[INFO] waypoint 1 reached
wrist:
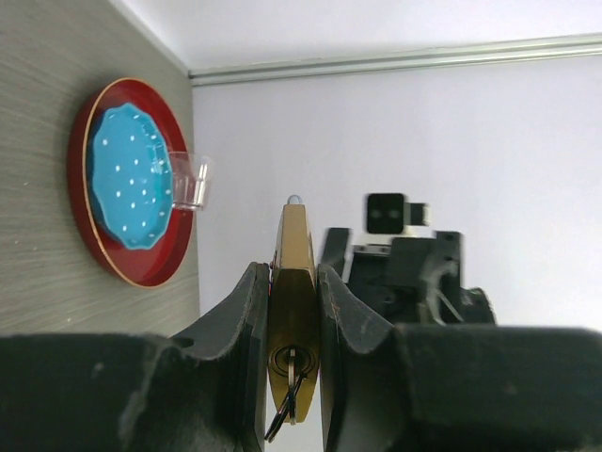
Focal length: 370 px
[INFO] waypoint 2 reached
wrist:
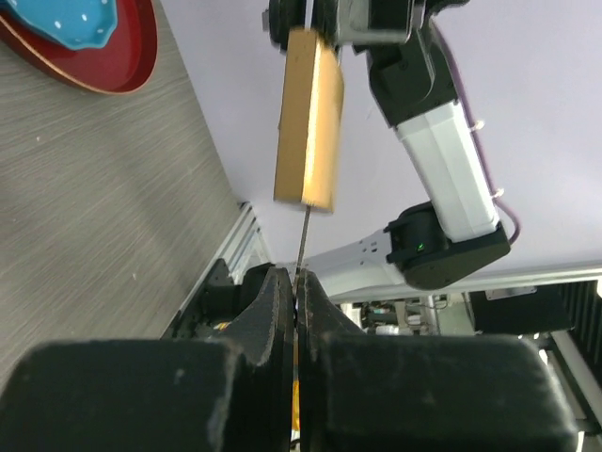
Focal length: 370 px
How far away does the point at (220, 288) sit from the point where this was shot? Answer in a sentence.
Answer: In this image, the depth of the point at (220, 288) is roughly 62.1 cm.
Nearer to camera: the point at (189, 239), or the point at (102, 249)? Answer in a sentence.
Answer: Of the point at (189, 239) and the point at (102, 249), the camera is closer to the point at (102, 249).
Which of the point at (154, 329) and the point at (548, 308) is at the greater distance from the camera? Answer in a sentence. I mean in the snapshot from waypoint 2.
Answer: When the point at (154, 329) and the point at (548, 308) are compared by camera distance, the farther is the point at (548, 308).
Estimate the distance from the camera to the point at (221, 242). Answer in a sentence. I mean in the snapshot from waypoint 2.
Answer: The estimated depth of the point at (221, 242) from the camera is 72.7 cm.
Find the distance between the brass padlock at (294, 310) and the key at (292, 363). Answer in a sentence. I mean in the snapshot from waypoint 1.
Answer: Between the brass padlock at (294, 310) and the key at (292, 363), the distance is 1.8 cm.
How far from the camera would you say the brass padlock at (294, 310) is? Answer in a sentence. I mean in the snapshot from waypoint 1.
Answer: The brass padlock at (294, 310) appears at a camera distance of 11.9 cm.
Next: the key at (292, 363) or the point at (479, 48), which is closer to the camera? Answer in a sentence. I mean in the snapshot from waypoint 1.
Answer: Between the point at (479, 48) and the key at (292, 363), the nearer to the camera turns out to be the key at (292, 363).
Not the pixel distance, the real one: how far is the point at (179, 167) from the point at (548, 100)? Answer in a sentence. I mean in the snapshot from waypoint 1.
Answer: The real-world distance between the point at (179, 167) and the point at (548, 100) is approximately 74.6 cm.
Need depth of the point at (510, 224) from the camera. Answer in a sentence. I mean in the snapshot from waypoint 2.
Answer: The point at (510, 224) lies at roughly 78.2 cm from the camera.
